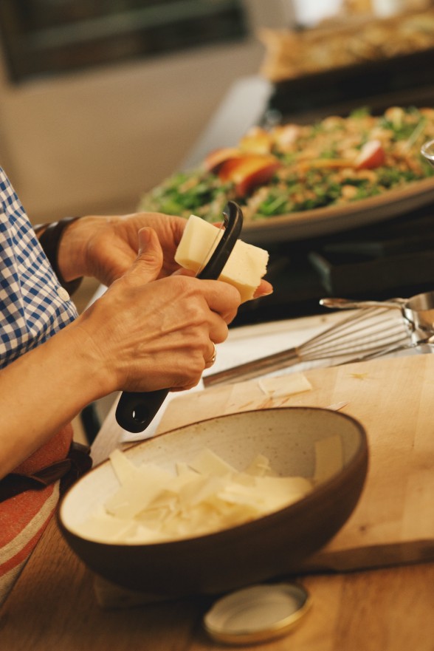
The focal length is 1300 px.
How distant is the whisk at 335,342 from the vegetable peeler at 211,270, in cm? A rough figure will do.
approx 28 cm

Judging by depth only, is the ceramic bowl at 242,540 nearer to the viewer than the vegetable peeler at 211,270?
Yes.

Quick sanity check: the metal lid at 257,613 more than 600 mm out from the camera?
Yes.

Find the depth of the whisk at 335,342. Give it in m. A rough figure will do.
Roughly 1.28 m.

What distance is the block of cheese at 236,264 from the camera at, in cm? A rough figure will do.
105 cm, roughly.

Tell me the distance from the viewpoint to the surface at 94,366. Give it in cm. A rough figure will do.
Maybe 100 cm.

